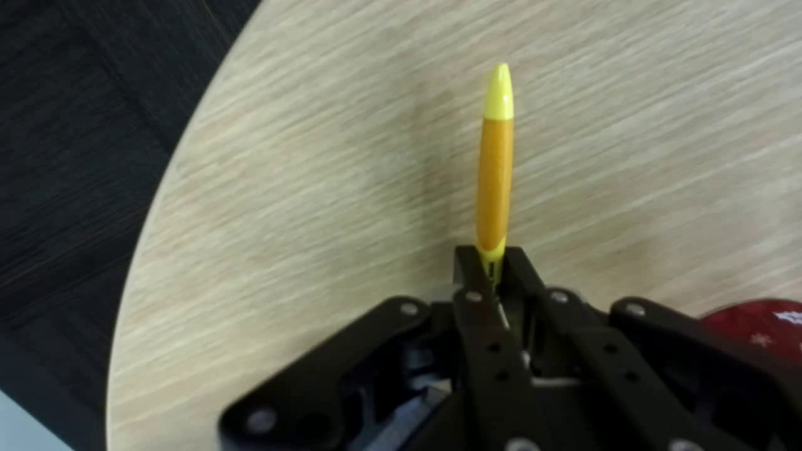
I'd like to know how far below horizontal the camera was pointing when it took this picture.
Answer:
Roughly 65 deg
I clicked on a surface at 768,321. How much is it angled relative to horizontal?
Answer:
Roughly 82 deg
